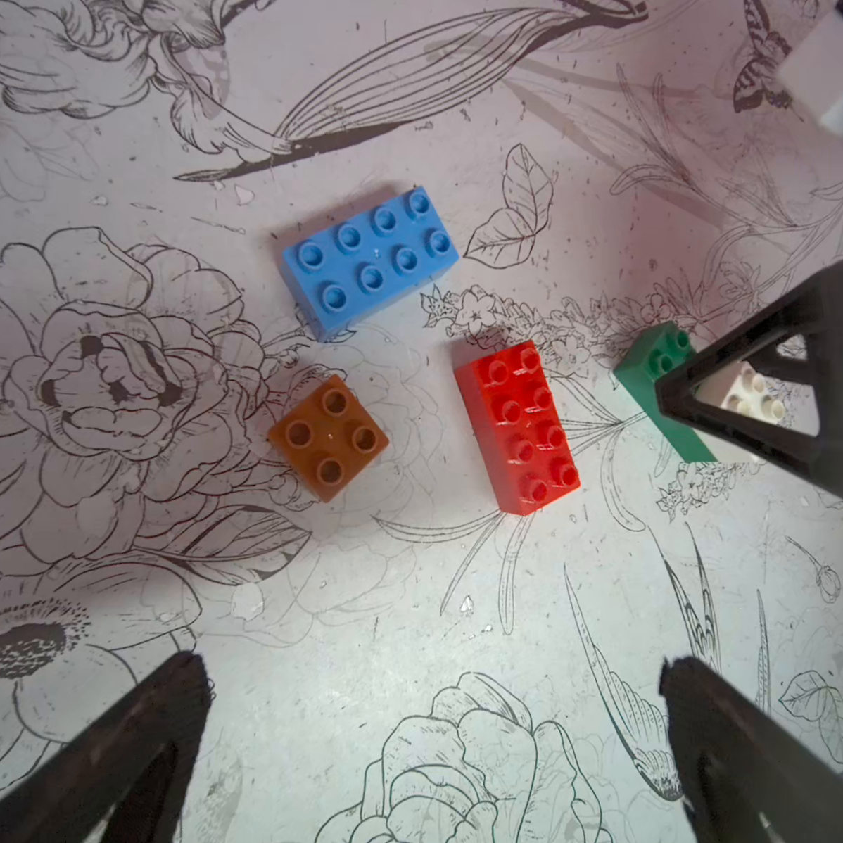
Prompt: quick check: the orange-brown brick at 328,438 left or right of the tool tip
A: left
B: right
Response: A: left

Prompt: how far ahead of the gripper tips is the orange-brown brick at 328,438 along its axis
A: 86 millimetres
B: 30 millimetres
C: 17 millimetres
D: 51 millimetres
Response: A: 86 millimetres

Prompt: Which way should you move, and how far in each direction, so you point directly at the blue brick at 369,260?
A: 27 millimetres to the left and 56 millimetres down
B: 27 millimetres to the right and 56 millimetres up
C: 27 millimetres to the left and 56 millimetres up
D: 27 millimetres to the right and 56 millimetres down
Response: C: 27 millimetres to the left and 56 millimetres up

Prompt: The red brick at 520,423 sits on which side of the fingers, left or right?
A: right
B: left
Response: A: right

